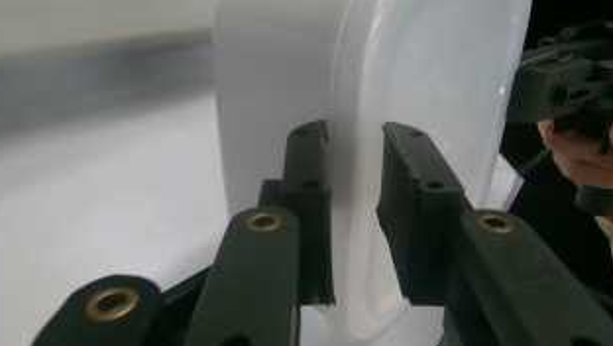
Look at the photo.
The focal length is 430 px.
Prompt: Would you say point <42, 52> sits under 20 inches away from the camera? Reply YES or NO.
Response: YES

Prompt: Check whether the distance from the camera to point <464, 234> is below 5 inches. Reply YES or NO.
Response: YES

Prompt: Depth of point <374, 54> from the viewer in inches? Just the number.
Response: 4.1

